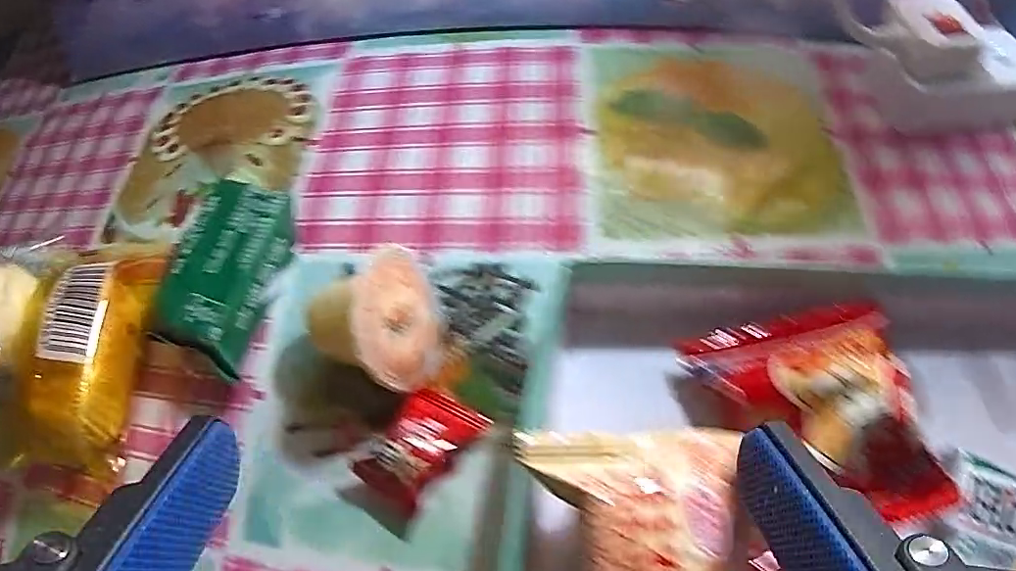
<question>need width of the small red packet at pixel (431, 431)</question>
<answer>24 mm.</answer>
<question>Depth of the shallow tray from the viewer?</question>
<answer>174 mm.</answer>
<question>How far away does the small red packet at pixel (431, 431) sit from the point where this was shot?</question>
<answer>188 mm.</answer>
